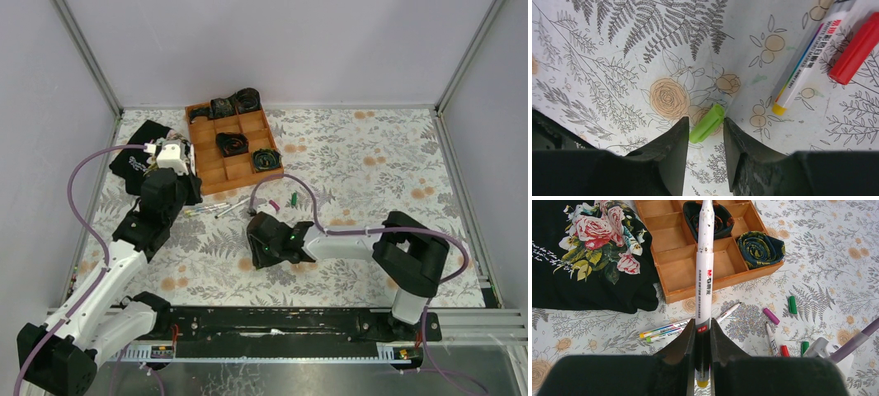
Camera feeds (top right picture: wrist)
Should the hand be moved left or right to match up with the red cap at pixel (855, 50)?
Right.
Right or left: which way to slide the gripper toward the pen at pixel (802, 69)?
Right.
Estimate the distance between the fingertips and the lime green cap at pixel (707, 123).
Around 4 mm.
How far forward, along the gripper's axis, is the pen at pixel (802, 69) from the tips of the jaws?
Around 6 mm.
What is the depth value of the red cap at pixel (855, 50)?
Around 101 mm.
